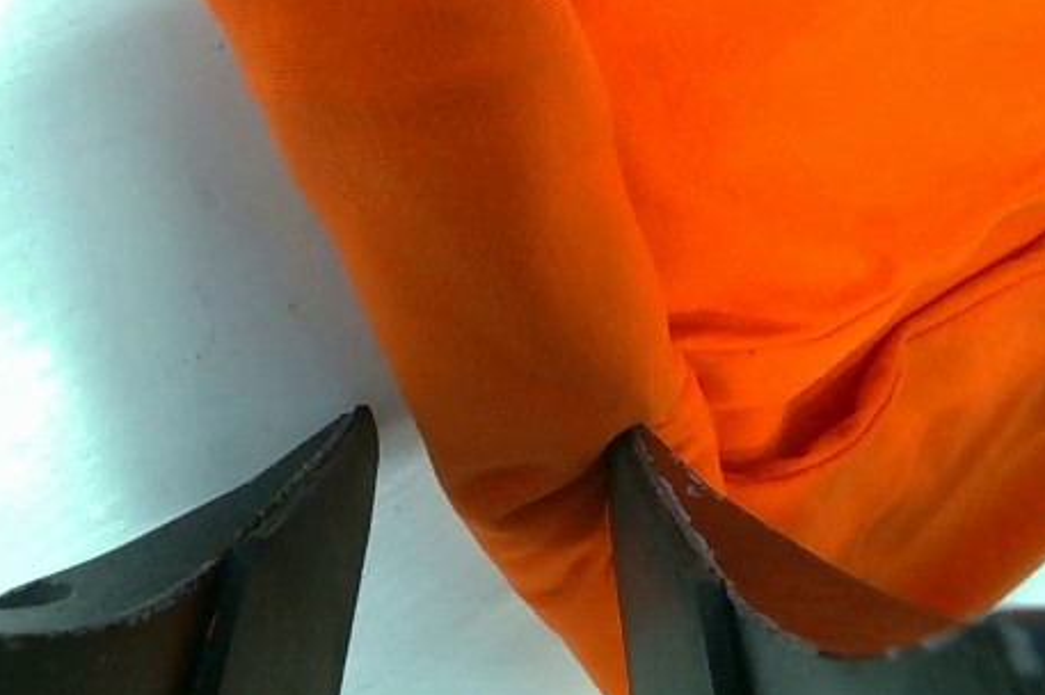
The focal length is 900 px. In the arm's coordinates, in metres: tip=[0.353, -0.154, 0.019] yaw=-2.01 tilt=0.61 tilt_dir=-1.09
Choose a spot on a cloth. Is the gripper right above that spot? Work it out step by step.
Cloth: at (787, 122)
Spot straight below the gripper: (487, 434)
Error right in the picture ≈ 0.056 m
Error up in the picture ≈ 0.047 m
Picture right, in the arm's axes = (cos(yaw), sin(yaw)) = (cos(-2.01), sin(-2.01)) = (-0.425, -0.905)
Picture up, in the arm's axes = (-sin(yaw), cos(yaw)) = (0.905, -0.425)
Move = error right × picture right + error up × picture up = 0.056 × (-0.425, -0.905) + 0.047 × (0.905, -0.425) = (0.019, -0.071) m
Goal = tip + move = (0.353, -0.154) + (0.019, -0.071) = (0.372, -0.225) m
Length of the move = √(0.019² + (-0.071)²) = 0.073 m
Lined up (within 0.02 m)? 0.073 ≥ 0.02, so no
